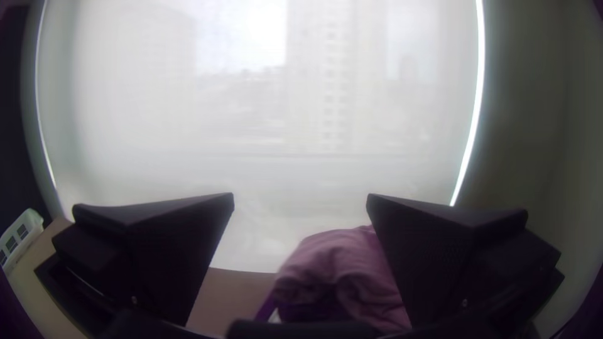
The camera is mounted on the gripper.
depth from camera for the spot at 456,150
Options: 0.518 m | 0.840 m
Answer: 0.518 m
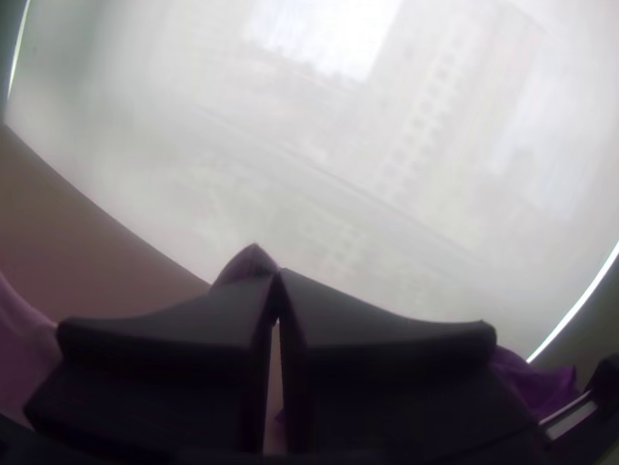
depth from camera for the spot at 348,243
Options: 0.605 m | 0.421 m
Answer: 0.605 m
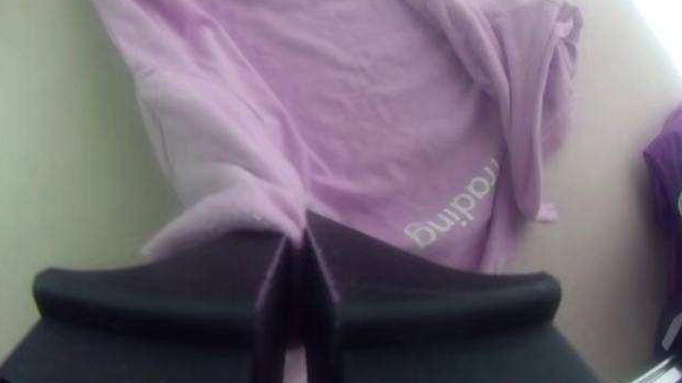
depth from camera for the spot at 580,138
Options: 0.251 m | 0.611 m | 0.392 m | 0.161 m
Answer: 0.251 m
